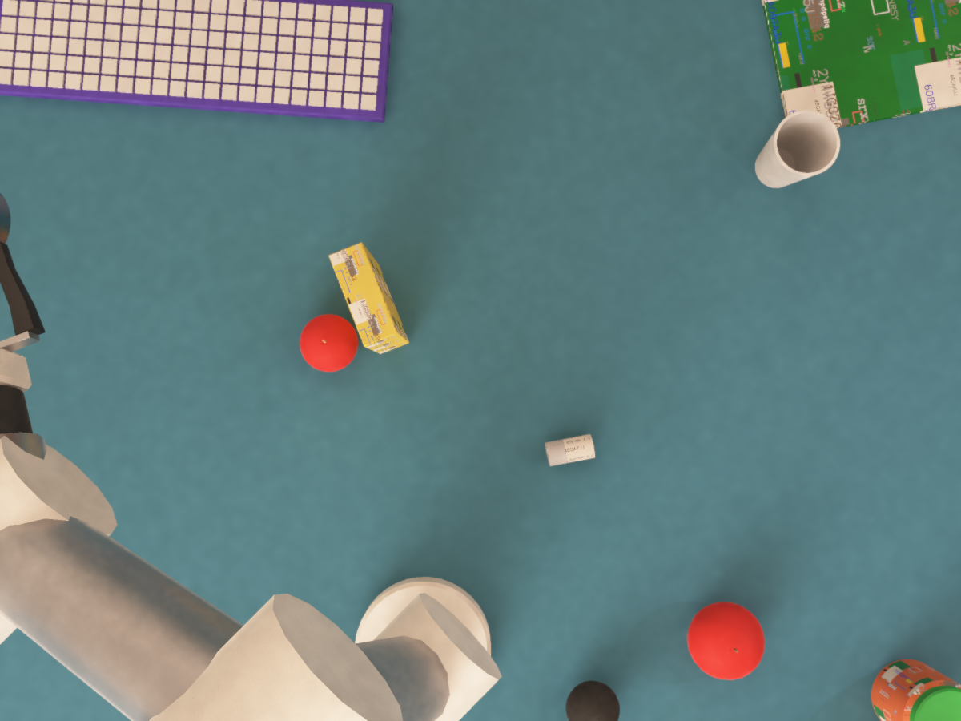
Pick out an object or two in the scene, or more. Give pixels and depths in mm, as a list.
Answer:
- ball (593, 702): 1049 mm
- cup (798, 149): 1101 mm

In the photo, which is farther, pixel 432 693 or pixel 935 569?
pixel 935 569

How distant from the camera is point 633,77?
1.128m

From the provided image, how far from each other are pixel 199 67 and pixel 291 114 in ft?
0.364

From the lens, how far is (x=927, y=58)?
1.120 meters

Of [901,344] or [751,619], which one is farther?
[901,344]

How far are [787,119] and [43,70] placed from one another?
0.795 metres

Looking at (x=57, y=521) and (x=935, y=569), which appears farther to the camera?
(x=935, y=569)

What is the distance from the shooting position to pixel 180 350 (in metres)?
1.116

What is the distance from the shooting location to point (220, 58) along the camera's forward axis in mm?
1111

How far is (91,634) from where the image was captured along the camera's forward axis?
0.644 meters

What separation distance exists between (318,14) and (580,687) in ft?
2.548

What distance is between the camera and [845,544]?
1109 mm

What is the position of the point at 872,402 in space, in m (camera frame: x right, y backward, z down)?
(0.429, -1.115, 0.046)

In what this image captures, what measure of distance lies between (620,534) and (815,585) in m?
0.219

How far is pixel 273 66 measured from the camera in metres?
1.111

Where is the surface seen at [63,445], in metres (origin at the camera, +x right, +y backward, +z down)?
(-0.455, -1.112, 0.093)

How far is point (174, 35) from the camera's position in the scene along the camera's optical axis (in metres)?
1.112
